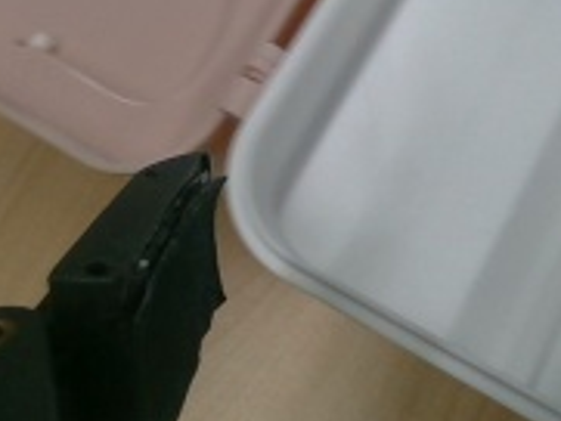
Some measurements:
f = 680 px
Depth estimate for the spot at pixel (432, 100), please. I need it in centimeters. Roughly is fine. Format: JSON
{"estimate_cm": 17}
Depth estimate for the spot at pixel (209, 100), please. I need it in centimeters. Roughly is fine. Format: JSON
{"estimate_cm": 20}
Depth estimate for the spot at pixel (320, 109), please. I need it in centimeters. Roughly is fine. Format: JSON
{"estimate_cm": 17}
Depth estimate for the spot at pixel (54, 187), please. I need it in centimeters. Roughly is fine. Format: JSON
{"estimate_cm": 30}
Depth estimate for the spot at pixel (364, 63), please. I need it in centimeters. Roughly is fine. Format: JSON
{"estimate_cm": 18}
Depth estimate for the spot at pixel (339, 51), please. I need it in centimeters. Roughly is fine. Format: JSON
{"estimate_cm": 17}
